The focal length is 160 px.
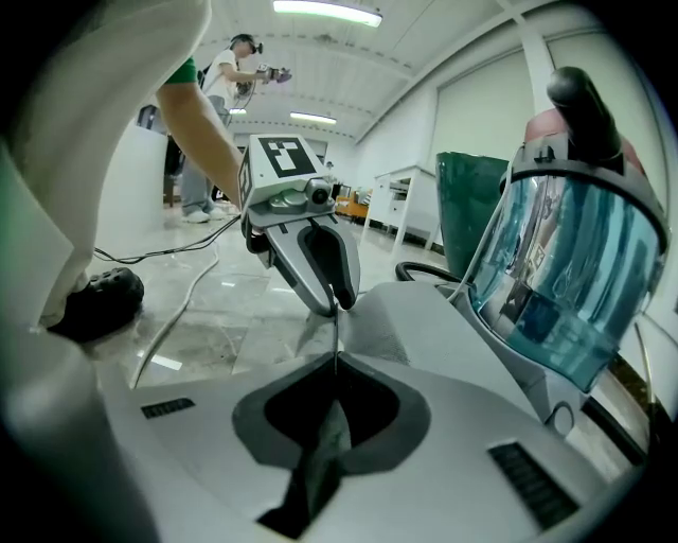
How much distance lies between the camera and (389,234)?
6.967ft

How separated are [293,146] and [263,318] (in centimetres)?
24.6

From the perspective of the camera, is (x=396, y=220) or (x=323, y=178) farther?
(x=396, y=220)

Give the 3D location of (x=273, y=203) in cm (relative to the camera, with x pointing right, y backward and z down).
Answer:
(-6.6, -14.4, -7.1)

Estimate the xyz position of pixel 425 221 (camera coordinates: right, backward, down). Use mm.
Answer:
(859, -1473, -547)

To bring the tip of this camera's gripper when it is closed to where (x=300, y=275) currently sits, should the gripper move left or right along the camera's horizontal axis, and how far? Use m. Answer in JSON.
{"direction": "left", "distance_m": 0.029}

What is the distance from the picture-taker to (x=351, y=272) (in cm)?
16.3

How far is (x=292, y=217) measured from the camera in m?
0.160

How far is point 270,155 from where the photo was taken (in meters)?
0.127

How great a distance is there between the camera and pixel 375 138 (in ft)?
10.686

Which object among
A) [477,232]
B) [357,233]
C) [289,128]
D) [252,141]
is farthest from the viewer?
[289,128]

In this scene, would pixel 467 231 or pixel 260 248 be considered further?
pixel 467 231

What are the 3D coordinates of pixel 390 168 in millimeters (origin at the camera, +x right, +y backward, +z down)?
(918, -2575, -1978)

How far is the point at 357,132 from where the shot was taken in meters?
4.092

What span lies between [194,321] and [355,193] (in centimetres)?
269.5

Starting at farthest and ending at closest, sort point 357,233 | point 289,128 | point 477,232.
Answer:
point 289,128 → point 357,233 → point 477,232

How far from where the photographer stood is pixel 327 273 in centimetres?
19.0

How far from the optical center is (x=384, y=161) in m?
2.826

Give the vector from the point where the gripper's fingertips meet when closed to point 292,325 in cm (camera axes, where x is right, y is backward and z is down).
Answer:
(-7.0, -14.1, 2.8)

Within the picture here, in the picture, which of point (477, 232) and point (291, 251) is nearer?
point (291, 251)

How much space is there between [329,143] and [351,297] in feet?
20.505

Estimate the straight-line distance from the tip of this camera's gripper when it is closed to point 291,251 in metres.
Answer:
0.094

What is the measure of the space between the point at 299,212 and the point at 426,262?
0.952 m

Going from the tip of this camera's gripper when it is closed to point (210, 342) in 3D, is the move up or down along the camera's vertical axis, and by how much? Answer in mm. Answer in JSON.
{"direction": "down", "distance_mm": 39}

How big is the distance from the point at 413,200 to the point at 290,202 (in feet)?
5.081

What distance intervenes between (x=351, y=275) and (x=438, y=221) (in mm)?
1764

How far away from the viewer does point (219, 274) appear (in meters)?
0.335
